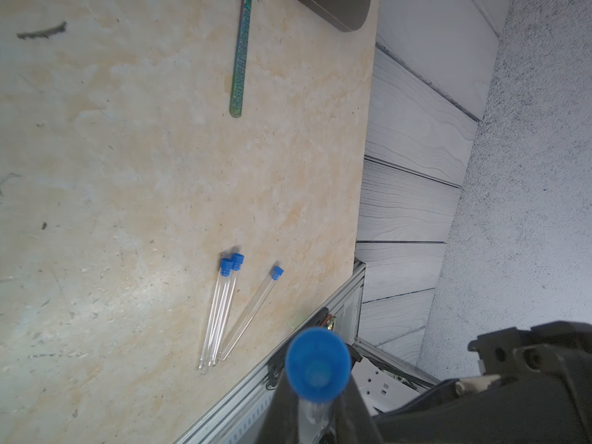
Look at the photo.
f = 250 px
Question: With two side-by-side cameras at this spot, which would have the bigger pixel offset between views: the small blue cap located at column 306, row 367 or the test tube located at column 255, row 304?
Answer: the small blue cap

Question: To stretch a string straight from the camera to one object, which needs the longer string, the small blue cap located at column 306, row 367 or the test tube?
Answer: the test tube

